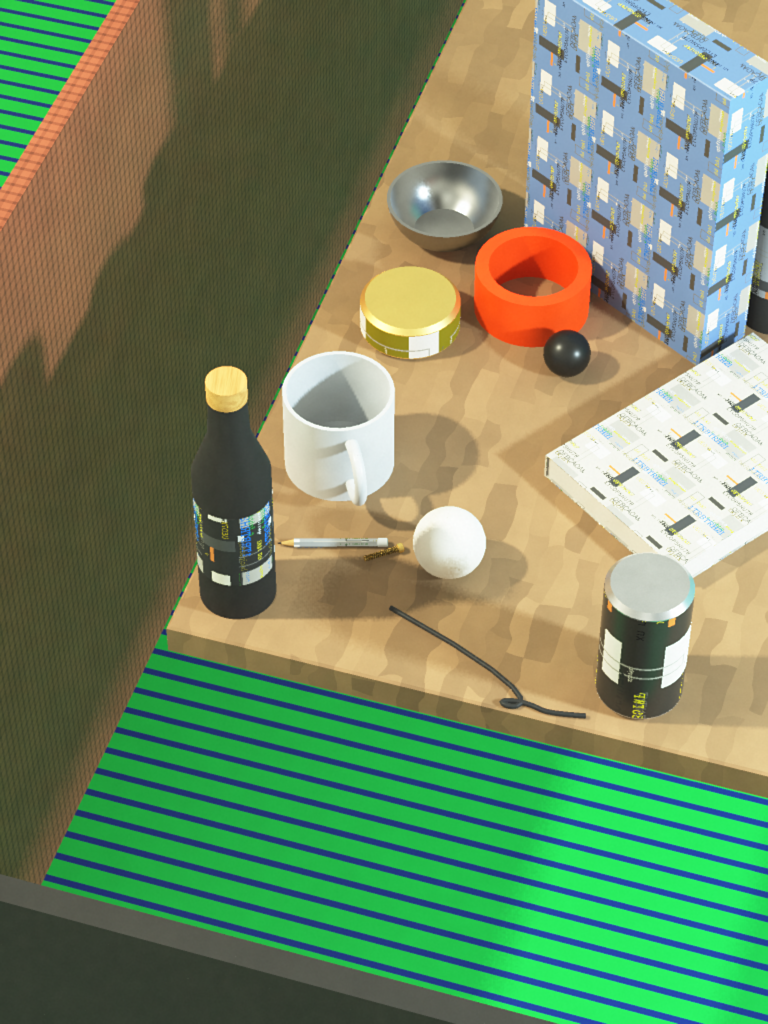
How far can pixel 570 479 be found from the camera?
2250 mm

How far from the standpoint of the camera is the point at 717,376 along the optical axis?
231.9 cm

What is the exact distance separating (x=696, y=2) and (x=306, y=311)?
812mm

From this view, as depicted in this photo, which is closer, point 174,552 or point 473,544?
point 473,544

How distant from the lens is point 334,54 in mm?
3219

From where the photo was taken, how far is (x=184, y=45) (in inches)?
105.32

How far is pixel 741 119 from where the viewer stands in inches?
85.66

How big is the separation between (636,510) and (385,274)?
1.078ft

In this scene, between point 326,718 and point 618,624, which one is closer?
point 618,624

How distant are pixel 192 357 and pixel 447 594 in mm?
819

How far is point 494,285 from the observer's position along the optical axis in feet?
7.739

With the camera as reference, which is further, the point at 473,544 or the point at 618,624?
the point at 473,544

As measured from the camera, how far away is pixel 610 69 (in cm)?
224.1

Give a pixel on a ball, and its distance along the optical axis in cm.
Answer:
[449,542], 216.2 cm

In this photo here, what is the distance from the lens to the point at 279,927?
280.5 centimetres

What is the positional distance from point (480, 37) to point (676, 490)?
2.046ft

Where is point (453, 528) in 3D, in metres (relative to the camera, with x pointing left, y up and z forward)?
(-0.054, -0.013, 2.164)

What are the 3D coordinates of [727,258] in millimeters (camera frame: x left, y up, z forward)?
(-280, 206, 2287)
